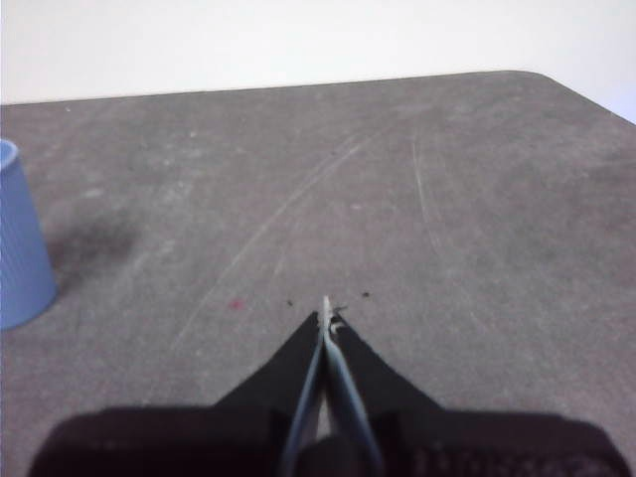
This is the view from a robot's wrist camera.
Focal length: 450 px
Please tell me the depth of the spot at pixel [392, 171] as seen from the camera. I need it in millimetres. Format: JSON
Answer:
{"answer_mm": 460}
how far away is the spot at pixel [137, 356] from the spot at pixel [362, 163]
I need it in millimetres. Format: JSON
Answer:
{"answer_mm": 298}
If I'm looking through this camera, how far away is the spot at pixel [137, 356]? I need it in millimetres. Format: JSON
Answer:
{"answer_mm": 270}
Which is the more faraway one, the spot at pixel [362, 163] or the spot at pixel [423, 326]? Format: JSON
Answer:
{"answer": "spot at pixel [362, 163]"}
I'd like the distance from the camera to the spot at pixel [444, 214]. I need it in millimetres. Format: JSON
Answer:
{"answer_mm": 389}
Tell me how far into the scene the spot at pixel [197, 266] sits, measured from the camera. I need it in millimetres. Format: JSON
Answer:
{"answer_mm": 341}
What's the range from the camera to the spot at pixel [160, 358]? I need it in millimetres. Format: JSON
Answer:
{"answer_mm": 269}
